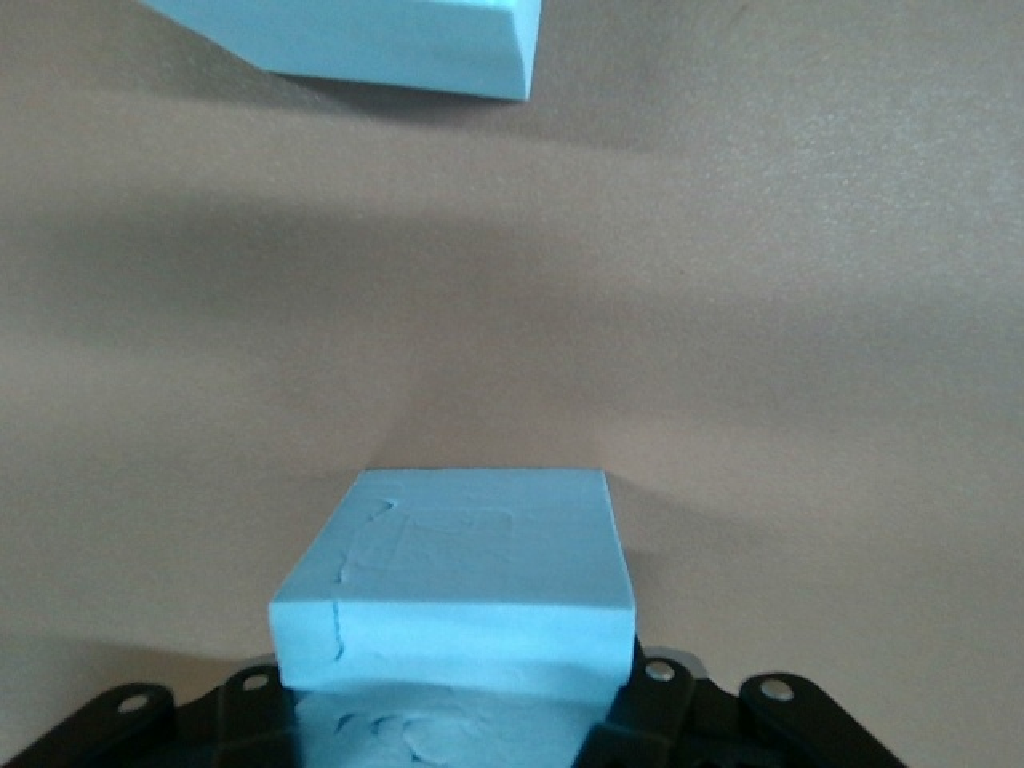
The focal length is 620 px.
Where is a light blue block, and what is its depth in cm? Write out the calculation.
Pixel: (482, 580)
Endpoints: (292, 573), (630, 588)
Size in pixels = √((630 - 292)² + (588 - 573)²) = 338 px
Real size ≈ 5.8 cm
Depth = focal length × real size / size in pixels = 620 × 5.8 / 338 = 10.6 cm
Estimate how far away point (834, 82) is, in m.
0.130
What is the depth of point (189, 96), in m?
0.137
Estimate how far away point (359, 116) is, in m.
0.137
